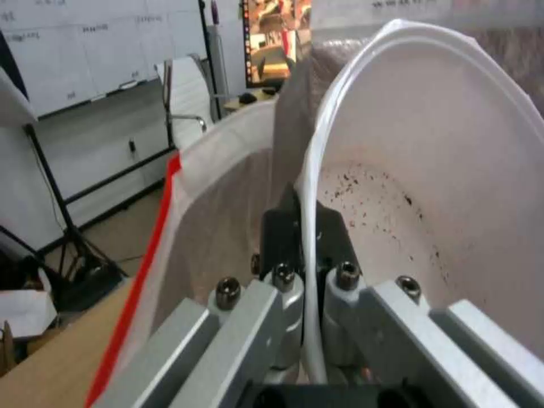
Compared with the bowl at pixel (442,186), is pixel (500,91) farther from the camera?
no

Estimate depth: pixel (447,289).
0.220 metres

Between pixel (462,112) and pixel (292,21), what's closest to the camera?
pixel (462,112)

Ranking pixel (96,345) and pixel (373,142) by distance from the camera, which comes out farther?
pixel (96,345)

